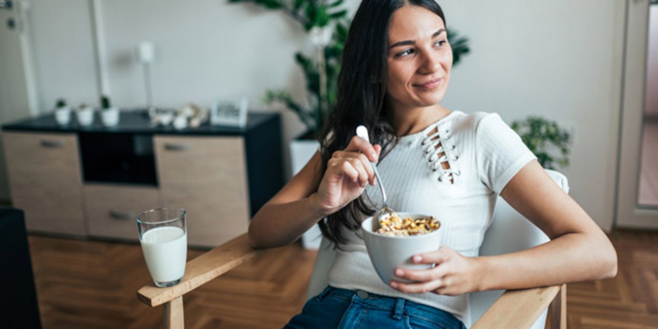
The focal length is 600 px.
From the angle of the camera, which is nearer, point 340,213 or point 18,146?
point 340,213

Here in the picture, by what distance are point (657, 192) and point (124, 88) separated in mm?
3015

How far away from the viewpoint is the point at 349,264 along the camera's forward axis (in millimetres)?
1367

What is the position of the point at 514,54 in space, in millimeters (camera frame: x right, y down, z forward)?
(895, -533, 2920)

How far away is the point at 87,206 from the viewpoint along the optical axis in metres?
3.26

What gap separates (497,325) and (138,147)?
2974mm

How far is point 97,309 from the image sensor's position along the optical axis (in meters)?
2.51

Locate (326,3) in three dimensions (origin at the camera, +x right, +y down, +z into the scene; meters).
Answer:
(-0.01, -0.83, 3.10)

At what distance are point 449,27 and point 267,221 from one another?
190cm

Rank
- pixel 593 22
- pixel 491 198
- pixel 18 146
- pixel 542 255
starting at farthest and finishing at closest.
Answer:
pixel 18 146, pixel 593 22, pixel 491 198, pixel 542 255

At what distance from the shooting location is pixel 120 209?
3.20 metres

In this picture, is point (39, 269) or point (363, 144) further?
point (39, 269)

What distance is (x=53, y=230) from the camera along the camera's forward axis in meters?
3.35

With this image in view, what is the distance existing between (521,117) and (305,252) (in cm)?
126

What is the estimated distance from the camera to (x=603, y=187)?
2.98 m

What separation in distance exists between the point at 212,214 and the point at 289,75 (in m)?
0.85

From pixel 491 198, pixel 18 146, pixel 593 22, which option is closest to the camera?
pixel 491 198

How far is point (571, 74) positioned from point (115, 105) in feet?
8.41

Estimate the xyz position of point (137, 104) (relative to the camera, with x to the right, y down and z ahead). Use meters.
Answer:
(-1.14, -0.36, 3.60)

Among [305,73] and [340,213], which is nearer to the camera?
[340,213]

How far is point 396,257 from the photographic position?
946 millimetres

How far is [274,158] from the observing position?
10.7 feet

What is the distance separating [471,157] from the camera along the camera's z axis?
4.28 feet
